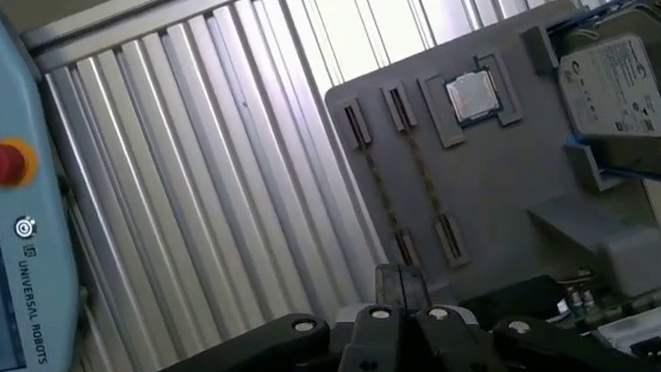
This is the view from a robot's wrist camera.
How wide is the processor chip at (472, 92), for grasping purposes? In centimeters, please. Leave out the unit. 3.4
